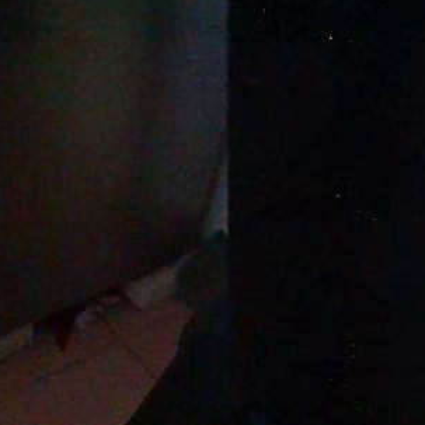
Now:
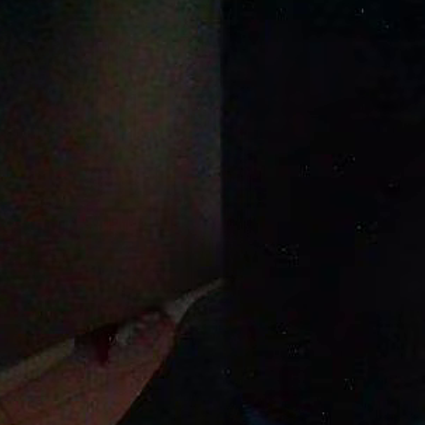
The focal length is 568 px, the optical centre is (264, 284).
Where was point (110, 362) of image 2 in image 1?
[70, 346]
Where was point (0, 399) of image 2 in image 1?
out of view
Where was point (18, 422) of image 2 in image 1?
out of view
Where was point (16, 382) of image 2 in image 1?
out of view
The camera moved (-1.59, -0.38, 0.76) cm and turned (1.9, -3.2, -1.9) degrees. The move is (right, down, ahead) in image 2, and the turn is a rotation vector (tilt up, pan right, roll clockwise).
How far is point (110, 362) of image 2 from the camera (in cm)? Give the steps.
In image 1: (70, 346)
Lens distortion: small
With the camera's turn undone = (70, 346) rotated by (-1.9, 3.2, 1.9) degrees = (102, 358)
Disparity in x = 102 − 110 = -8 px, too small to triangulate
Estimated depth ≈ 103.7 cm
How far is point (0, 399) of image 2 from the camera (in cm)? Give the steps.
In image 1: out of view, so can't triangulate
Estimated depth ≈ 92.7 cm
